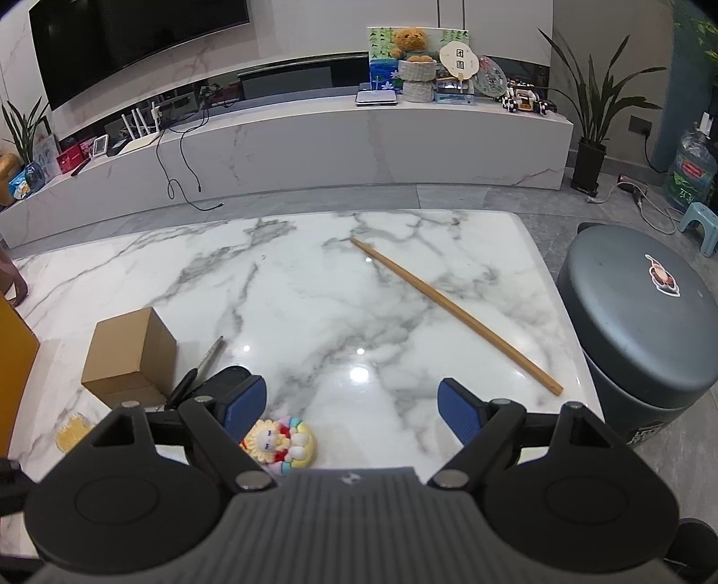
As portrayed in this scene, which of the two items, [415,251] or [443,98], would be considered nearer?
[415,251]

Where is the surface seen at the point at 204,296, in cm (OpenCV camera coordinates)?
(-13.4, -0.5, 28.3)

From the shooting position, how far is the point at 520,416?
0.083 m

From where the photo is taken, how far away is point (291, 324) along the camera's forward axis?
0.829 feet

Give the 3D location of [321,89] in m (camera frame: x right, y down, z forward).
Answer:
(-0.133, -0.892, 1.205)

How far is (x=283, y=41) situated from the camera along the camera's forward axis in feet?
3.317

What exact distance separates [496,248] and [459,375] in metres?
0.146

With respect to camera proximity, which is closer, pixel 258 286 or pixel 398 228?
pixel 258 286

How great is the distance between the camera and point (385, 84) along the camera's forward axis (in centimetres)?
112.8

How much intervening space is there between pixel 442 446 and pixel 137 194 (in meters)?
1.585

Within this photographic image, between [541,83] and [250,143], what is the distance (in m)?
1.227

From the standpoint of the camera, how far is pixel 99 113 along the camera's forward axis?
3.751ft

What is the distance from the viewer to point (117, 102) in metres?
1.119

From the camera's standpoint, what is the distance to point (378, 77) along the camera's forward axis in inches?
43.48

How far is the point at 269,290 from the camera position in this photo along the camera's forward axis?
0.281 metres

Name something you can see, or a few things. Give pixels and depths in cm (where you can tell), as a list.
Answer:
- marble table (314,287): 27.8 cm
- long wooden chopstick (454,311): 24.4 cm
- doll toy (281,442): 17.2 cm
- grey stool (646,315)

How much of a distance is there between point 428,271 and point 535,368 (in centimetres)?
12.2

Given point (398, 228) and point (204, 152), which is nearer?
point (398, 228)
